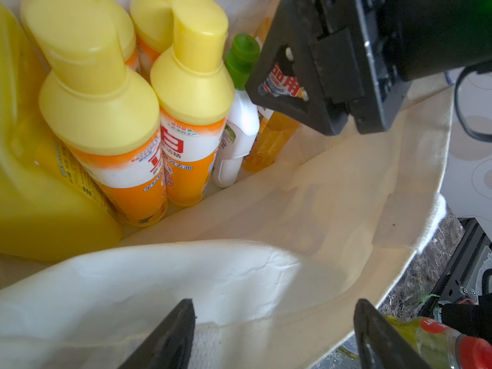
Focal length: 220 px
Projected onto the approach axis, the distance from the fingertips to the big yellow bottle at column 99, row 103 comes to 45 millimetres.
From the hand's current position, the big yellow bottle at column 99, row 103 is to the left.
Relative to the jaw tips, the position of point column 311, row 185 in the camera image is higher.
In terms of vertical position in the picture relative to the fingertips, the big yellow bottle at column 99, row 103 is further up.
